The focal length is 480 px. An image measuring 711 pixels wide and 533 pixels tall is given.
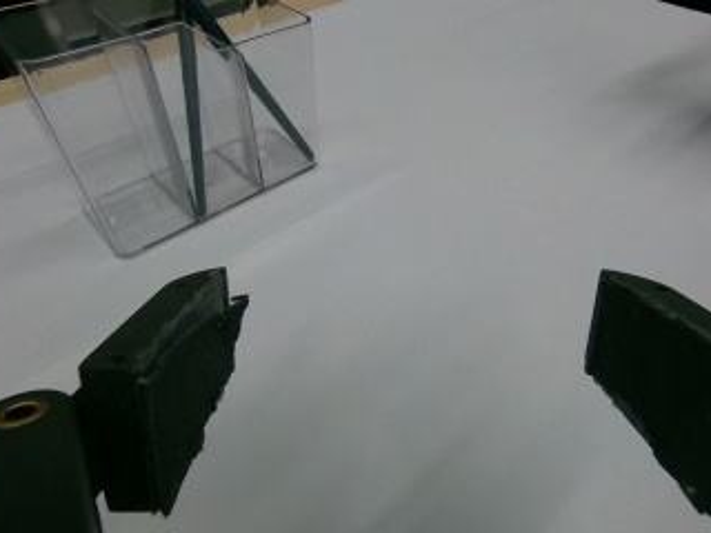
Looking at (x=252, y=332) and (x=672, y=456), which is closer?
(x=672, y=456)

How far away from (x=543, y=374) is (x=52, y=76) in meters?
0.222

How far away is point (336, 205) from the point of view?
0.272m

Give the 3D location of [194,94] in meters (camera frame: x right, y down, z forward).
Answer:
(-0.072, -0.077, 0.215)

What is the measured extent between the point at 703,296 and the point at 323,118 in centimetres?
25.0

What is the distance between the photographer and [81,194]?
8.55 inches

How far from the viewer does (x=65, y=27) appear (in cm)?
21.8

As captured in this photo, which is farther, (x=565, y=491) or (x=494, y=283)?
(x=494, y=283)

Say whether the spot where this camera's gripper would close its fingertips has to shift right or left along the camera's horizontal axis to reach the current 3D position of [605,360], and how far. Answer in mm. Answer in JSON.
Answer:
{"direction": "right", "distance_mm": 35}

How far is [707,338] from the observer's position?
0.227 ft

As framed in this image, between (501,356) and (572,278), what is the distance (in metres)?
0.063

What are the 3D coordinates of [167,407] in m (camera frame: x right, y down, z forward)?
(-0.027, 0.020, 0.069)

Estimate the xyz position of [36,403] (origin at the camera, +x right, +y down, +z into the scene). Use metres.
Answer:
(-0.042, 0.018, 0.064)

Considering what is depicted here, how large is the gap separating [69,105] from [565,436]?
0.747 ft

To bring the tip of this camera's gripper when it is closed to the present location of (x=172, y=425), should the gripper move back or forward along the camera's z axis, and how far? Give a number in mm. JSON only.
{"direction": "back", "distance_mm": 42}

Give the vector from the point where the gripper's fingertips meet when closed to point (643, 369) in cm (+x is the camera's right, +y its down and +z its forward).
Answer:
(3.7, 1.2, -3.0)

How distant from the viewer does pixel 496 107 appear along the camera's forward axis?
0.350m

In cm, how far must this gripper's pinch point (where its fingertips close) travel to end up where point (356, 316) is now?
10.9

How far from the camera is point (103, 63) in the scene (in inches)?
7.25

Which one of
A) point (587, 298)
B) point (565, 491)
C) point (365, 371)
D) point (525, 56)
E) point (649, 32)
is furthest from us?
point (649, 32)

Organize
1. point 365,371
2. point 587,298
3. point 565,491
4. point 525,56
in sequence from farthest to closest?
point 525,56, point 587,298, point 365,371, point 565,491

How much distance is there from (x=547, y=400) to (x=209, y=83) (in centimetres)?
19.8

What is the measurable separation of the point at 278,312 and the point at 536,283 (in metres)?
0.124

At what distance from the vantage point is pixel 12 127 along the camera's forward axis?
33.0cm

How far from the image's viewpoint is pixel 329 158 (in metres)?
0.303

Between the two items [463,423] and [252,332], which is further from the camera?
[252,332]

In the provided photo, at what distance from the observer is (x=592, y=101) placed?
358 millimetres
